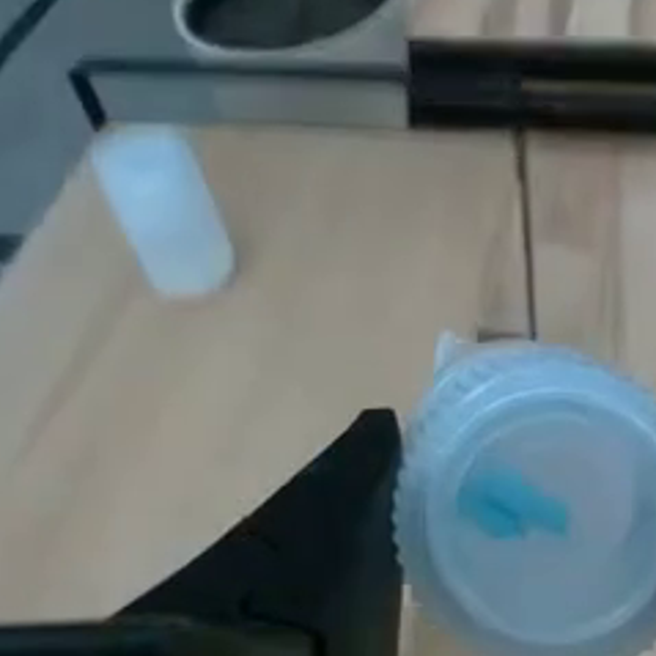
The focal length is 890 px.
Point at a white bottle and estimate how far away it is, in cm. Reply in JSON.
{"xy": [144, 155], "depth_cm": 30.3}
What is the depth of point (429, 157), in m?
0.374
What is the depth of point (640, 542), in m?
0.085
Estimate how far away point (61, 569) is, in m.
0.271
